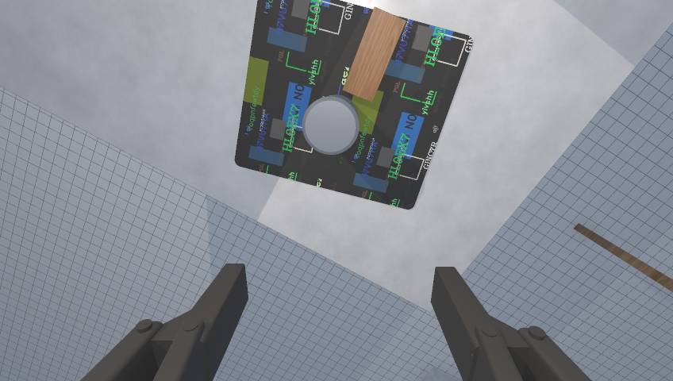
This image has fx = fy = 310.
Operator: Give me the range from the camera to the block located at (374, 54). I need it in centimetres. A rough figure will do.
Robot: 41
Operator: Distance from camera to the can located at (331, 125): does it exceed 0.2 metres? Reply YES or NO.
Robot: YES.
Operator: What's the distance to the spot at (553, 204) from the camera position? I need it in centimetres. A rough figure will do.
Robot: 144
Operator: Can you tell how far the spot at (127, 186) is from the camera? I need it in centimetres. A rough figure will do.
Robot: 154
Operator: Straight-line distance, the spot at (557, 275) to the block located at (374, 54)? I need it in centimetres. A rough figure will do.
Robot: 169
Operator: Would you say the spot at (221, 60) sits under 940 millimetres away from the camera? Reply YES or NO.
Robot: YES.
